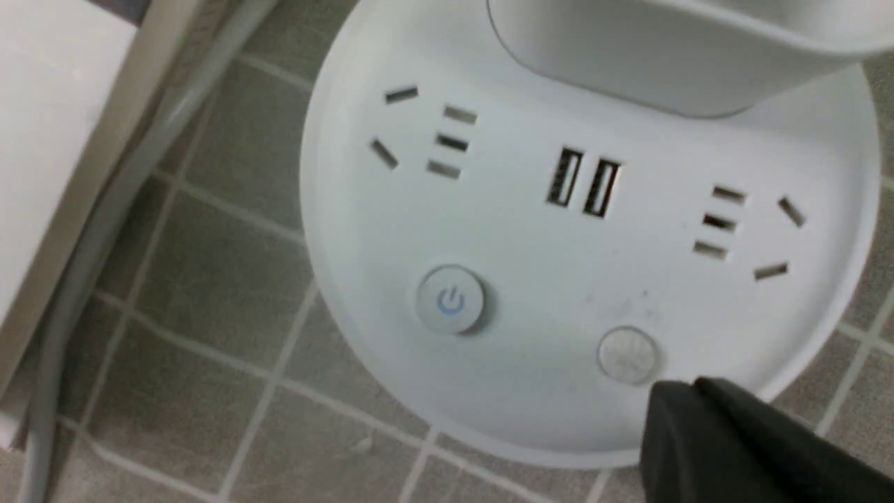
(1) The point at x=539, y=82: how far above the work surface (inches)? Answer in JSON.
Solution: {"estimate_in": 1.1}
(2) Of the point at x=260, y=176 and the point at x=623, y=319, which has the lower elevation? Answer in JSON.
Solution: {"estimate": "point at x=260, y=176"}
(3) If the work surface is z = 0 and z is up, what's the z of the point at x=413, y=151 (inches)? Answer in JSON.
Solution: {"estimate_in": 1.1}
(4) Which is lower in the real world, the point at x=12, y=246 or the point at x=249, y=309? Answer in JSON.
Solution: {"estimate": "point at x=249, y=309"}
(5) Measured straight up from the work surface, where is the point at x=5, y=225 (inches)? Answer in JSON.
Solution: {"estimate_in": 1.3}
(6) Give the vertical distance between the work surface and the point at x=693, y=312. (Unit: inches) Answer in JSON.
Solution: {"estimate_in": 1.2}
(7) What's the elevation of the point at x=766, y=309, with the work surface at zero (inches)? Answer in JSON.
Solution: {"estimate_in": 1.2}
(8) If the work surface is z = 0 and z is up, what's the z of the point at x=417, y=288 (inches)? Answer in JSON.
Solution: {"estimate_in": 1.2}
